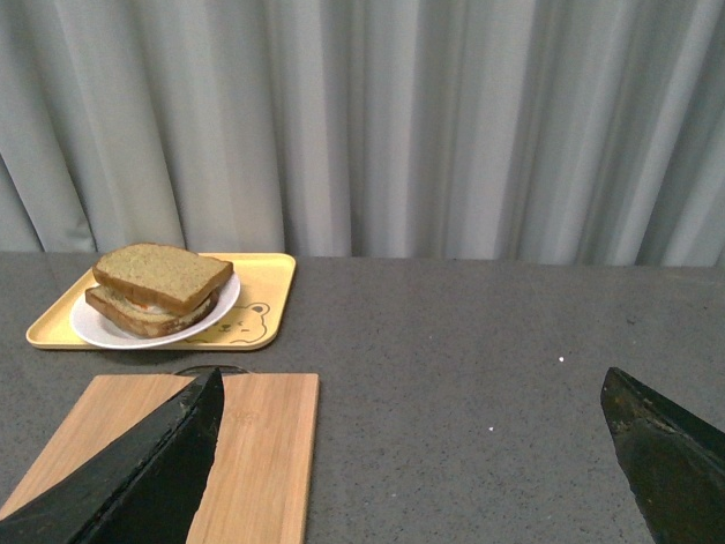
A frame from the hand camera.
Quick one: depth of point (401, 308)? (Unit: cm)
about 62.4 cm

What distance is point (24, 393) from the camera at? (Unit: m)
about 0.491 m

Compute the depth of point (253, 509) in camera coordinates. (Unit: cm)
about 35.0 cm

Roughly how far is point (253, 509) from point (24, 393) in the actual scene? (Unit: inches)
about 12.5 in

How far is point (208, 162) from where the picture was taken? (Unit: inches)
about 26.8 in

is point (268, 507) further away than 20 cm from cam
yes

